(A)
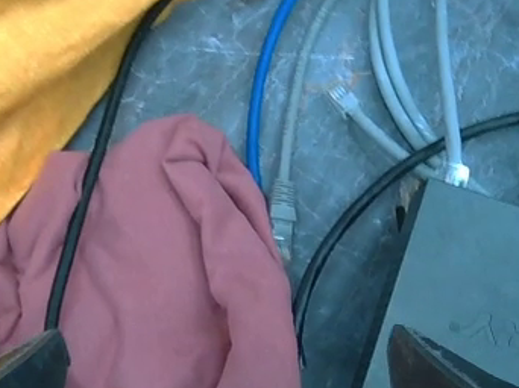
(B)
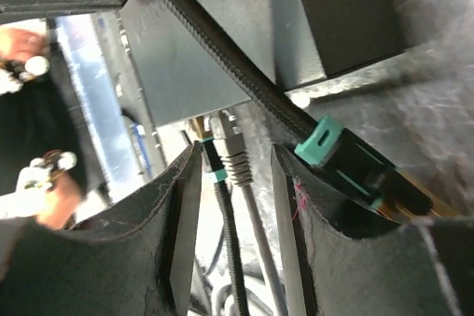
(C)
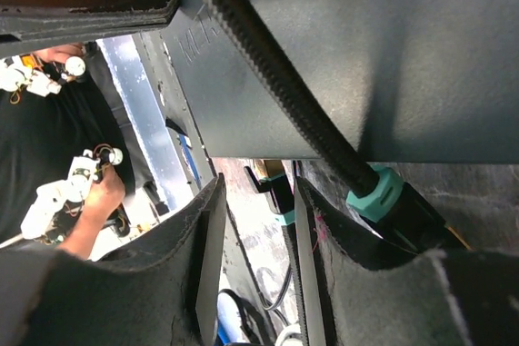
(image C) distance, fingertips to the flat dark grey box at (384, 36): 4.0 in
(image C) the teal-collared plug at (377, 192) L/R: right
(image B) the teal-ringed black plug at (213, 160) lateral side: left
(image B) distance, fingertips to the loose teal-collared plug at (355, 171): 2.7 in
